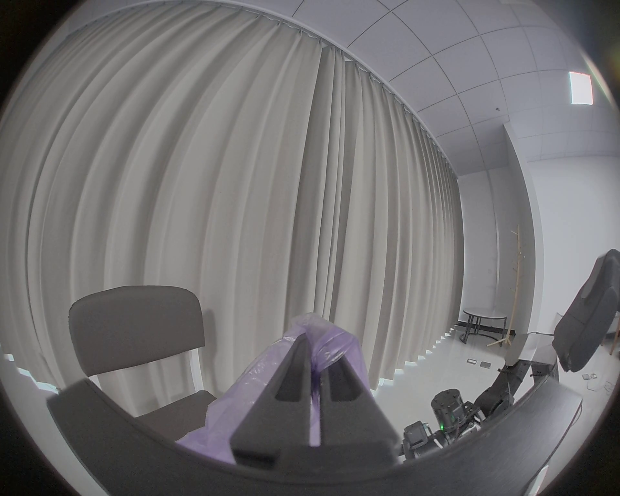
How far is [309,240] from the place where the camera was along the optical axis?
71.8cm

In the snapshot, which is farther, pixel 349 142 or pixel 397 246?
pixel 397 246

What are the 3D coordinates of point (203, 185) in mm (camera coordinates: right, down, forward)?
(-398, -240, 542)

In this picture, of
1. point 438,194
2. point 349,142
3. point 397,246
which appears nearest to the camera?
point 349,142

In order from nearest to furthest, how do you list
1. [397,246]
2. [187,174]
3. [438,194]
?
[187,174]
[397,246]
[438,194]

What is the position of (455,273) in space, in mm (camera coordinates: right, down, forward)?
(2144, 361, 1962)

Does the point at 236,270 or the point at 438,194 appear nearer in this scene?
the point at 236,270

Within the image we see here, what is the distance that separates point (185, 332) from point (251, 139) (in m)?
0.735

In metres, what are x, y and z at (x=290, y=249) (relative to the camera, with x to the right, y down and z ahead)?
(-0.079, 0.000, 0.665)

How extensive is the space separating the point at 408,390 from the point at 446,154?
319.3 cm

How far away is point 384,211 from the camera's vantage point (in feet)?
3.208

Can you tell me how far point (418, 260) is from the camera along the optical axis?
49.42 inches

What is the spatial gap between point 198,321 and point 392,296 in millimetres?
1075

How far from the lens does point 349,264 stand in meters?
0.856

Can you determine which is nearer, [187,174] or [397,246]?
[187,174]

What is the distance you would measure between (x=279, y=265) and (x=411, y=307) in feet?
3.954

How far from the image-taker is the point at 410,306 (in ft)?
4.012

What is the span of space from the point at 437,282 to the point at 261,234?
71.55 inches

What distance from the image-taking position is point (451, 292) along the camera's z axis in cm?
186.2

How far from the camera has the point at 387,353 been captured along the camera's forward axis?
1.100 m

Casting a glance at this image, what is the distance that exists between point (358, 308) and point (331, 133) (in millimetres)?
982

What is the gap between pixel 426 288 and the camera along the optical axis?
1347mm

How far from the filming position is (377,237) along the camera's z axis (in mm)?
967
